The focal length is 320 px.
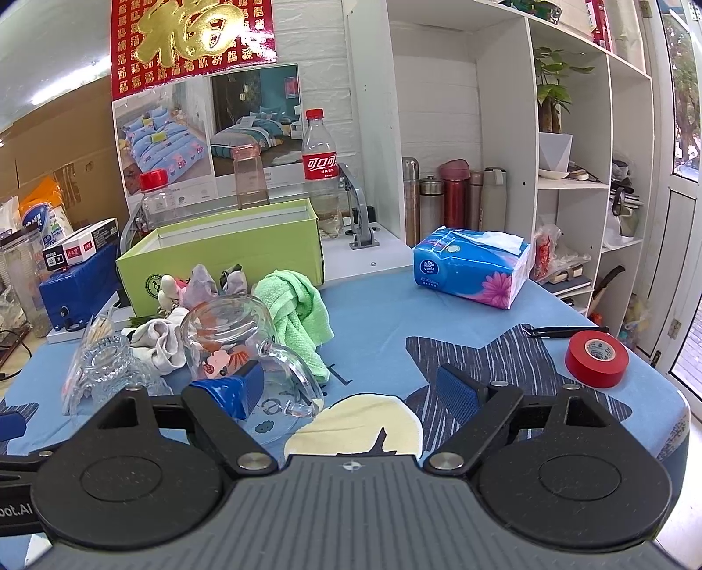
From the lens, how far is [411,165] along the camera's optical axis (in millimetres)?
691

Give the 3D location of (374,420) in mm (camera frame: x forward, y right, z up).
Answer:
(245, 17, -107)

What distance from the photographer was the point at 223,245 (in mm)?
382

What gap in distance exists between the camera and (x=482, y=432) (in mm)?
64

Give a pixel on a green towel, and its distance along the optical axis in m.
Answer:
[298, 311], 0.307 m

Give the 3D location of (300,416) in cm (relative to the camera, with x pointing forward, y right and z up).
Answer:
(24.7, -4.2, -10.5)

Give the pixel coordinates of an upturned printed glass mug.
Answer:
[237, 346]

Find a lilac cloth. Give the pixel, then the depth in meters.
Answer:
(200,283), 0.330 meters

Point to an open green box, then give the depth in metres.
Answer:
[219,259], 0.388 metres

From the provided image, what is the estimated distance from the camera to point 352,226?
0.616 metres

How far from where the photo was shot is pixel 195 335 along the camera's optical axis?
20.1 centimetres

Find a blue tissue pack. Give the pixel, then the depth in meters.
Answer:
(472, 270), 0.372 meters

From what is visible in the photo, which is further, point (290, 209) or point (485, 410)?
point (290, 209)

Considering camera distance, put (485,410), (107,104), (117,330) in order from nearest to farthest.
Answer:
(485,410), (117,330), (107,104)

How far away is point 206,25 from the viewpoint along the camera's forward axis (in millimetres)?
473

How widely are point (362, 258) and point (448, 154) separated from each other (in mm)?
428

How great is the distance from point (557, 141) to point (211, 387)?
0.836 m

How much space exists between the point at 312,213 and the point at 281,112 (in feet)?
1.122

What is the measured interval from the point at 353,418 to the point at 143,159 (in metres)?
0.649

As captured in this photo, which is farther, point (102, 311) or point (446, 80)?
point (446, 80)

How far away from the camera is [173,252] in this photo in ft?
1.216

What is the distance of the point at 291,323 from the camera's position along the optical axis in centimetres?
29.3
